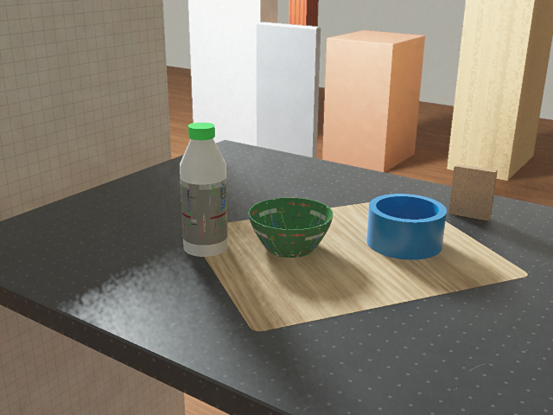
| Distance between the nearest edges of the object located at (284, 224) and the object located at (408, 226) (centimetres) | 4.6 cm |
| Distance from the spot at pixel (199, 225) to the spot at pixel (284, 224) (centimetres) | 12.3 cm |
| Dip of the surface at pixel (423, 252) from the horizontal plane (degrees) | 90 deg |
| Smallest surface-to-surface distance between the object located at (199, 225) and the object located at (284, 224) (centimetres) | 2.5 cm |
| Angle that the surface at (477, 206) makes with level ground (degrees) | 90 deg |
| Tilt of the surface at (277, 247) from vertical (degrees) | 30 deg |
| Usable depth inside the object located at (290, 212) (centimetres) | 4.2 cm |
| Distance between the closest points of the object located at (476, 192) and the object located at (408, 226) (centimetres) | 7.8 cm |
